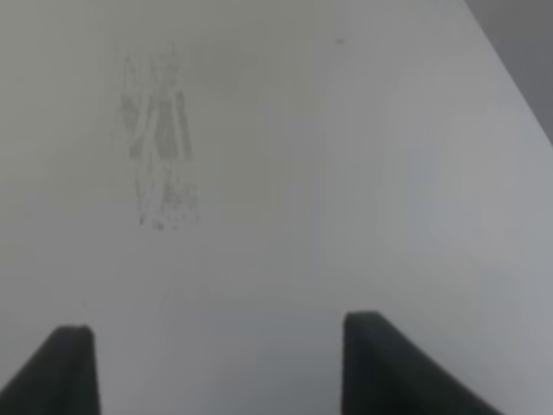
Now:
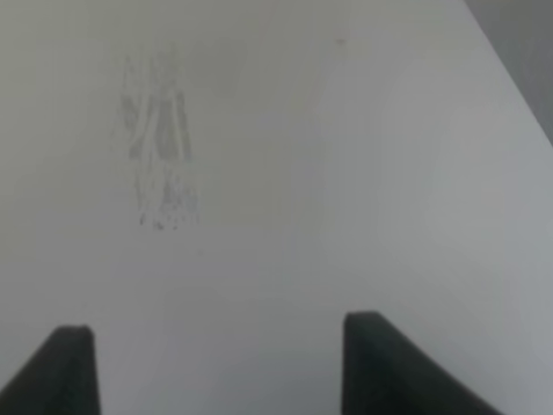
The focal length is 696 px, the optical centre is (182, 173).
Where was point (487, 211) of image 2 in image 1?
[487, 211]
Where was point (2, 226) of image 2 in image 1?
[2, 226]
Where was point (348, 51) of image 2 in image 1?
[348, 51]
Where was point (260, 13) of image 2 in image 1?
[260, 12]
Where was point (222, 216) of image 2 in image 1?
[221, 216]
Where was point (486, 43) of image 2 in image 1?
[487, 43]
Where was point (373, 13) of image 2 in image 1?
[374, 12]
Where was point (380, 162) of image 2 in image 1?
[381, 162]
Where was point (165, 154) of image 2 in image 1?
[164, 154]
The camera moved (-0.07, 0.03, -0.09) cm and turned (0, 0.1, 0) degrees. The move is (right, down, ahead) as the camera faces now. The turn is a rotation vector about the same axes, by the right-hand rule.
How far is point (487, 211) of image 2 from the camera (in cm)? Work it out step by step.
In image 1: (487, 211)
Lens distortion: small
Without the rotation = (487, 211) rotated by (0, -0.1, 0) degrees = (486, 211)
Disparity in x = 486 - 487 = -1 px, too small to triangulate
Depth ≈ 43.6 cm
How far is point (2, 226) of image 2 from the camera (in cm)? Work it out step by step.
In image 1: (2, 226)
Lens distortion: small
Without the rotation = (2, 226) rotated by (0, -0.1, 0) degrees = (1, 226)
Disparity in x = 1 - 2 = -1 px, too small to triangulate
Depth ≈ 42.8 cm
